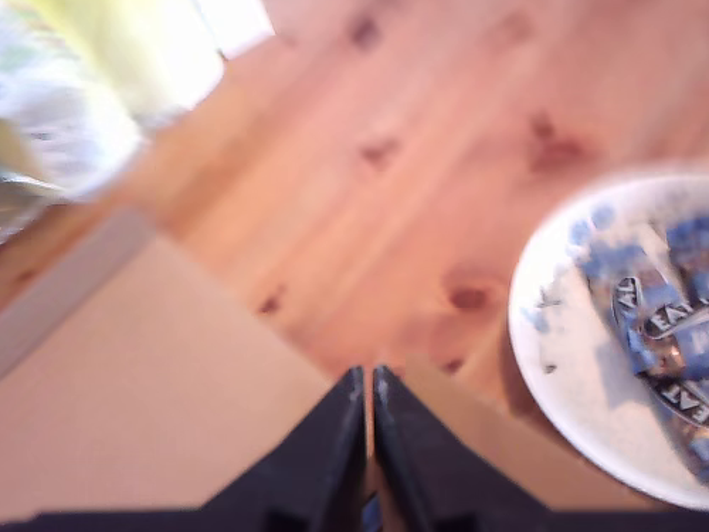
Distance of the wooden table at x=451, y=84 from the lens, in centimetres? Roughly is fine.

The depth is 59 centimetres.

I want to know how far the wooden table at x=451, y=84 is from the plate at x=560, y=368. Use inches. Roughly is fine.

Estimated: 12 inches.

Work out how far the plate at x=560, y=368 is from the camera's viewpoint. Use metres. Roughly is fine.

Somewhere near 0.38 metres.

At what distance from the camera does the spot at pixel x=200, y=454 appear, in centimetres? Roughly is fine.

29 centimetres or so.

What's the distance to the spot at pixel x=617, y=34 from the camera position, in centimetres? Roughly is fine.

59 centimetres.

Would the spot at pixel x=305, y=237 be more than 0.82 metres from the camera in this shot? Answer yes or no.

No

